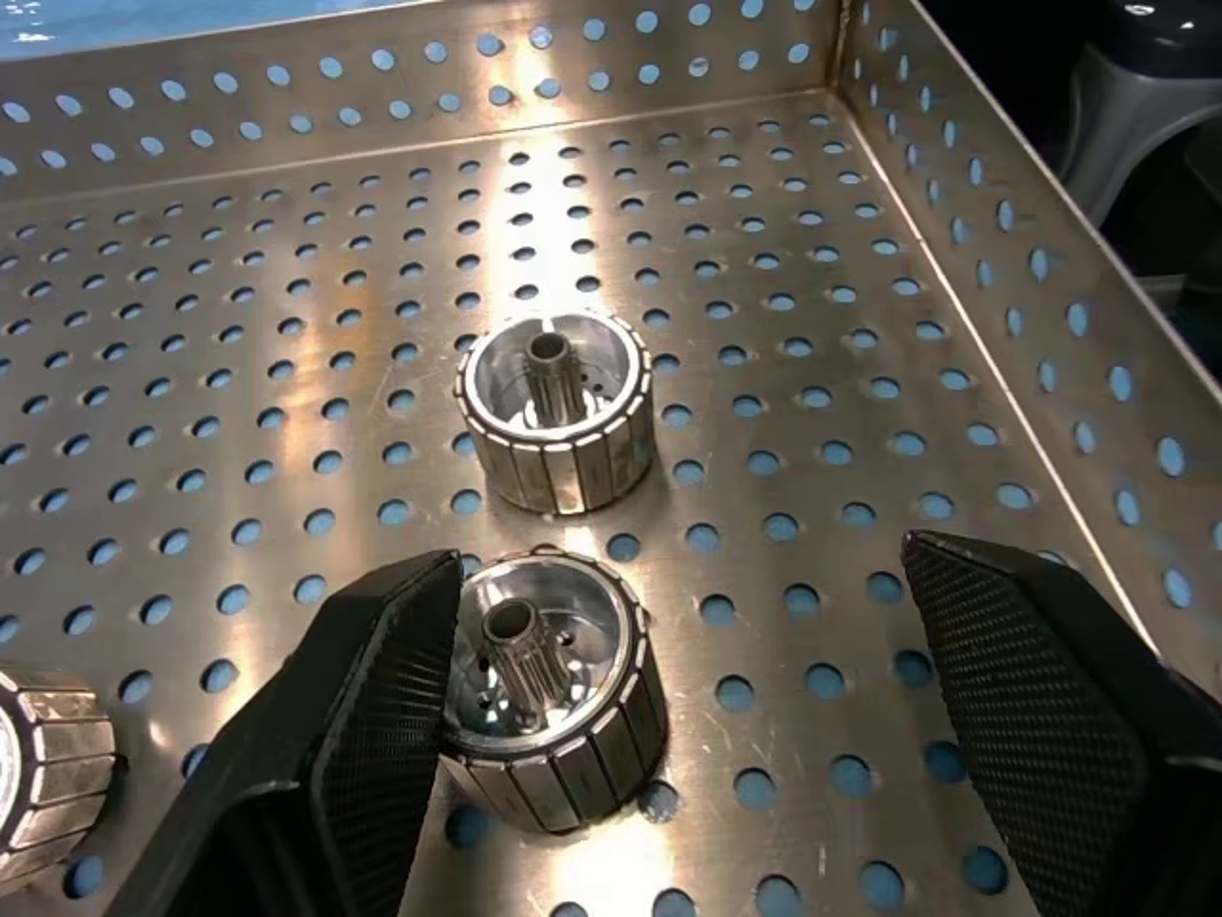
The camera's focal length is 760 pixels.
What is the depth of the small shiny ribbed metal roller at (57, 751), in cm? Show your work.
True size: about 2.7 cm
Opposite edges: (57, 673), (57, 862)
Size in pixels = 862 - 673 = 189 px
Depth = focal length * true size / size in pixels = 760 * 2.7 / 189 = 10.9 cm
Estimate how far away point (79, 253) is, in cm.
20.9
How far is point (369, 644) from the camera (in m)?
0.076
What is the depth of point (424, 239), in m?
0.199
